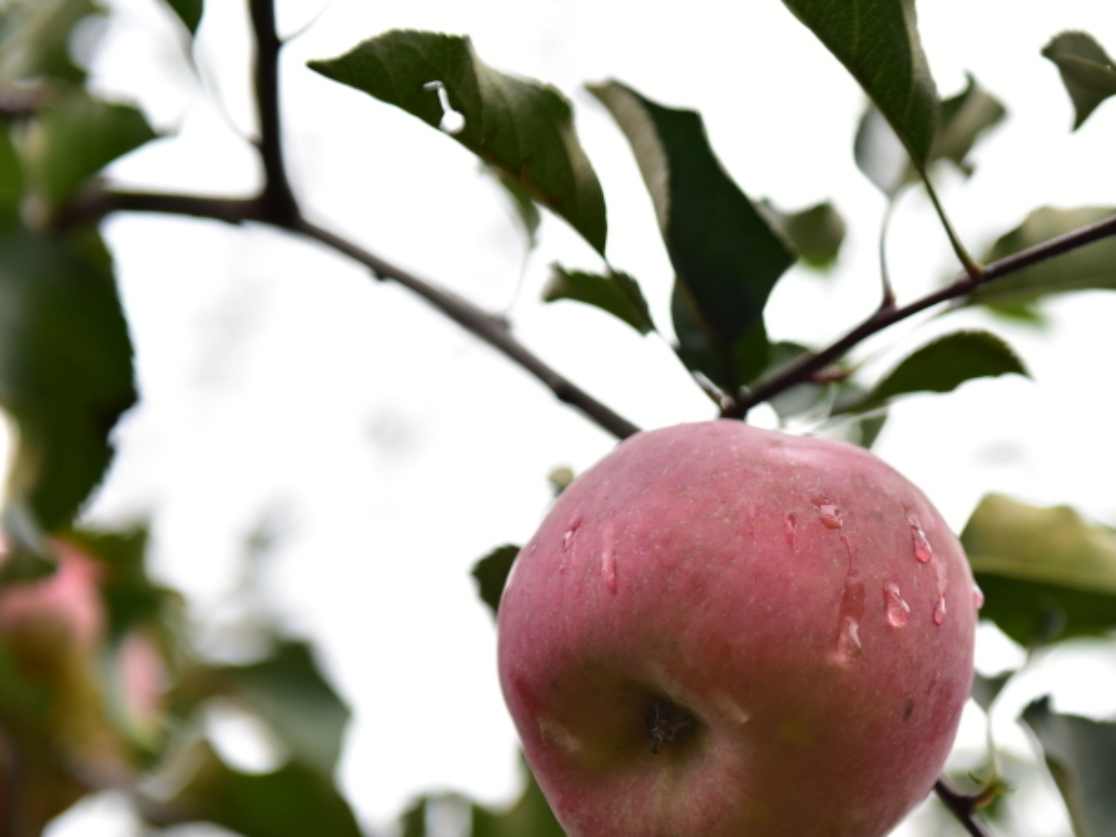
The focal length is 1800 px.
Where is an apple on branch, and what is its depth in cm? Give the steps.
Pixel: (735, 655)
Edges: (560, 817), (918, 491)
Apparent size = √((918 - 560)² + (817 - 491)²) = 484 px
Actual size ≈ 7.6 cm
Distance = focal length × actual size / apparent size = 1800 × 7.6 / 484 = 28.3 cm
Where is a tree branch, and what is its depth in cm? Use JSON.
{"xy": [1023, 261], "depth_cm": 29.5}
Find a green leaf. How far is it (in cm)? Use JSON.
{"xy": [31, 343], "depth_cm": 41.9}
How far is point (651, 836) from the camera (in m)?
0.286
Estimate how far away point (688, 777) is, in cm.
28.4
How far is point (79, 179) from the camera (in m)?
0.454
